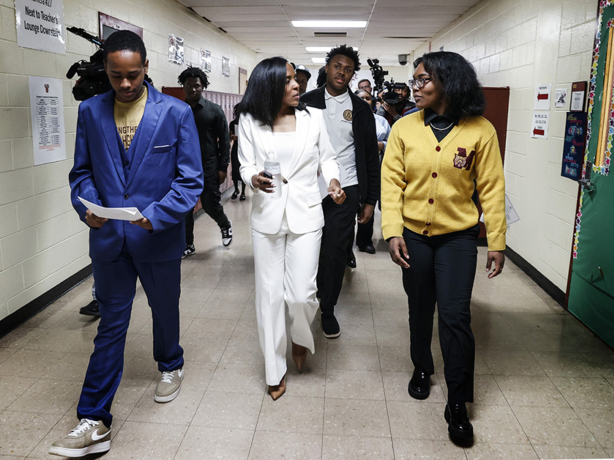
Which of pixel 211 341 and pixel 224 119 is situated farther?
pixel 224 119

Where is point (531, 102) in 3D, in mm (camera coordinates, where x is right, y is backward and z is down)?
(1878, -4304, -1070)

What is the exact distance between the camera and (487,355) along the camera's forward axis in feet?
9.16

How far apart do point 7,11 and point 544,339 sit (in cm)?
364

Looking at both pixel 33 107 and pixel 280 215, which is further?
pixel 33 107

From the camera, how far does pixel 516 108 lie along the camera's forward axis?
4.68m

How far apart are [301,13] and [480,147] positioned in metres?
5.42

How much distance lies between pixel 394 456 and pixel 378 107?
4021mm

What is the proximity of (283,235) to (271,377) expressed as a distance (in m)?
0.64

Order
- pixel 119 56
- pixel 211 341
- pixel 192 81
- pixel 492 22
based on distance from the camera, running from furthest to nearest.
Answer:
pixel 492 22
pixel 192 81
pixel 211 341
pixel 119 56

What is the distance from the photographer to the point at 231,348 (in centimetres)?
286

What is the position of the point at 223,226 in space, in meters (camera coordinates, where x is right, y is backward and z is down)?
(-0.79, -4.91, -0.03)

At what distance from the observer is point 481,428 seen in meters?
2.13

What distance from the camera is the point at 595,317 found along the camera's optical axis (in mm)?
3032

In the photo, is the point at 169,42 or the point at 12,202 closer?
the point at 12,202

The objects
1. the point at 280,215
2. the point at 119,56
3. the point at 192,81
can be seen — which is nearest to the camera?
the point at 119,56

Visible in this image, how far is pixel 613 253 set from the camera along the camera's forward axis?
2.83 metres

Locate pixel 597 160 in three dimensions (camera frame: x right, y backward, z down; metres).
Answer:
(1.72, -3.04, -0.41)

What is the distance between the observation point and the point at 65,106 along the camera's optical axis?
144 inches

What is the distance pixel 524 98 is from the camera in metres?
4.52

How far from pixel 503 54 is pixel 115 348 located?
190 inches

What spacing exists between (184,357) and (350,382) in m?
0.90

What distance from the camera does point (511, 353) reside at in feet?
9.24
